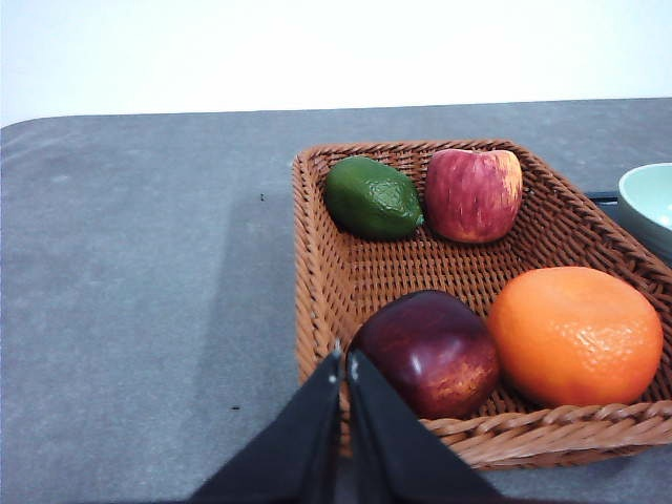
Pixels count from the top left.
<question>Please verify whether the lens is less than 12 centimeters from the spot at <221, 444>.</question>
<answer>No.</answer>
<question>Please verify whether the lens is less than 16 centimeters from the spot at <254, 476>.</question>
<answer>Yes.</answer>
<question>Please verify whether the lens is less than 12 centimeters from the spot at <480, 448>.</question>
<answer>No.</answer>
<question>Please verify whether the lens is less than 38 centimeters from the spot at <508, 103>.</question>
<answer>No.</answer>
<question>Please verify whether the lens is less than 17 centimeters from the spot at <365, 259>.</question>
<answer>No.</answer>
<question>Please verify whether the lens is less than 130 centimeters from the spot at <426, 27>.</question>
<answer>Yes.</answer>
